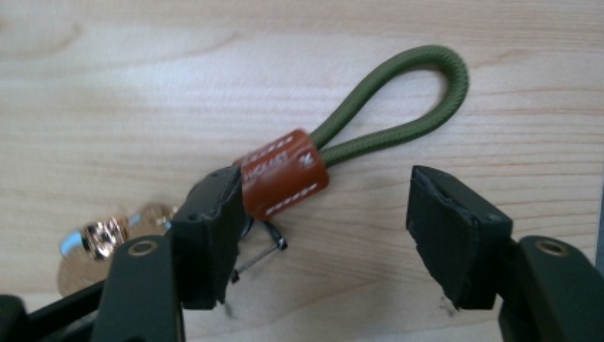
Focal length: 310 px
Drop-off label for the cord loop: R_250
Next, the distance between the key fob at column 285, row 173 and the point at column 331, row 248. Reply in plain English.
A straight line from the key fob at column 285, row 173 to the point at column 331, row 248 would be 1.5 inches long.
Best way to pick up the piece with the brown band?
Grip the brown band gently, then lift slowly.
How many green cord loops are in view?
There is one green cord loop.
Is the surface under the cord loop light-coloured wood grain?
Yes, it's a pale surface with visible wood grain.
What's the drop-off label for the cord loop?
The drop-off label is R_250.
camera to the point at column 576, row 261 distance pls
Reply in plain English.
Relative to the camera, the point at column 576, row 261 sits at a depth of 2.4 inches.
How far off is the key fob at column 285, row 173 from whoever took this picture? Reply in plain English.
The image puts the key fob at column 285, row 173 at a depth of 4.5 inches.
